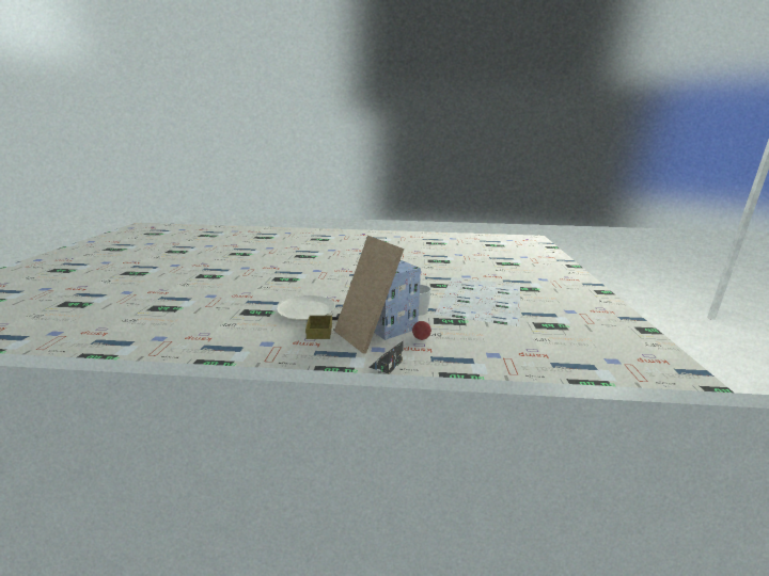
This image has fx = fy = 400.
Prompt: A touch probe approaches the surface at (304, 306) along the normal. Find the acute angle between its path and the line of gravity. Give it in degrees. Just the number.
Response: 1

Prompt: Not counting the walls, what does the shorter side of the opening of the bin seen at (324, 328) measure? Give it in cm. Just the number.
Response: 5.0

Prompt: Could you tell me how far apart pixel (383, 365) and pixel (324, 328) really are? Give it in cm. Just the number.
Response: 22.9

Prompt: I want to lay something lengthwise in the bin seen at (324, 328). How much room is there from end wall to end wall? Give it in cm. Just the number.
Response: 6.6

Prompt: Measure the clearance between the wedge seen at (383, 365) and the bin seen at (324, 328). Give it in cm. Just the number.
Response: 13.4

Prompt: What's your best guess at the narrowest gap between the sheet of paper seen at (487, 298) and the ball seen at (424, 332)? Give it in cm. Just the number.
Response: 11.8

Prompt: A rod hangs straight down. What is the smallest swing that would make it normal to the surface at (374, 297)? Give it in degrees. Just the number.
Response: 67

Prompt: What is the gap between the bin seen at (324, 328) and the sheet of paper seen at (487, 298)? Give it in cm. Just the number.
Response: 26.2

